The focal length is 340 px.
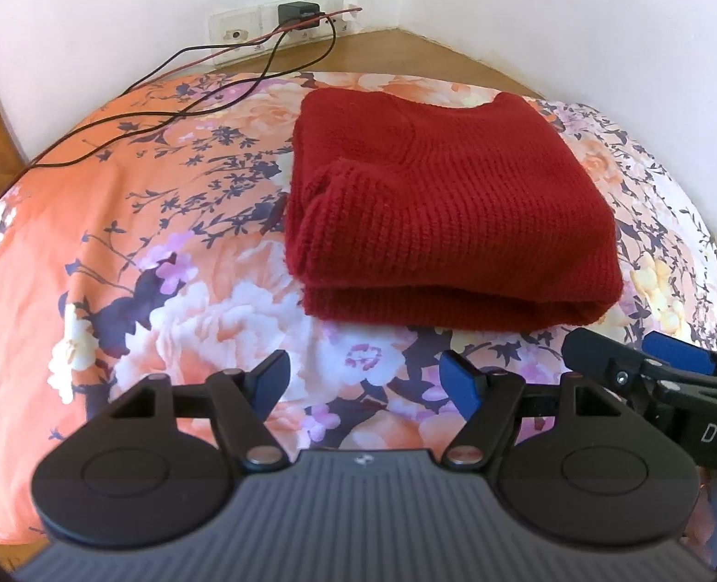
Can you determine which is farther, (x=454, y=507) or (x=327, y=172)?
(x=327, y=172)

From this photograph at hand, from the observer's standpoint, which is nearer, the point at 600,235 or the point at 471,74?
the point at 600,235

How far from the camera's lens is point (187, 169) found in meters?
0.29

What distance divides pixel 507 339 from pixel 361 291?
0.11 metres

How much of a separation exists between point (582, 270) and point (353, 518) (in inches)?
7.16

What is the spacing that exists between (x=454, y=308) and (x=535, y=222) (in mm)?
72

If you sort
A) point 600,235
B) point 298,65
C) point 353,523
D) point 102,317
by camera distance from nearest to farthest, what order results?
point 353,523 → point 600,235 → point 102,317 → point 298,65

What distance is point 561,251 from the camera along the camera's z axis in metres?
0.16

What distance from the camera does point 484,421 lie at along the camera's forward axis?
0.07m

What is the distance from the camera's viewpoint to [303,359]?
207 mm

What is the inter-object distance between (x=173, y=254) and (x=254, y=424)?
21.1cm

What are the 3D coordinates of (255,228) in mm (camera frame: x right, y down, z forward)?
(-81, -49, 256)

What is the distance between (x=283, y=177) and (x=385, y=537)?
292mm

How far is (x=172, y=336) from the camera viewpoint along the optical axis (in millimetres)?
203

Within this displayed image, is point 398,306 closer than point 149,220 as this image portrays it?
Yes

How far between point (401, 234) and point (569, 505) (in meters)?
0.12

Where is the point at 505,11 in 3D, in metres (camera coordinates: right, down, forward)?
(0.258, -0.490, 0.411)

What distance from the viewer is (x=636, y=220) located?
0.30 m

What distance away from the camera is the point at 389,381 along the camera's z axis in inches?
8.03

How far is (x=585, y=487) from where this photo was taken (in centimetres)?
4.4

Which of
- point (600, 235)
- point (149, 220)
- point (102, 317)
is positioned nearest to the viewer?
point (600, 235)

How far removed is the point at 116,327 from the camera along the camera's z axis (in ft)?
0.65

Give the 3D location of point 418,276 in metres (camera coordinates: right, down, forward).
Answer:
(0.027, -0.006, 0.151)
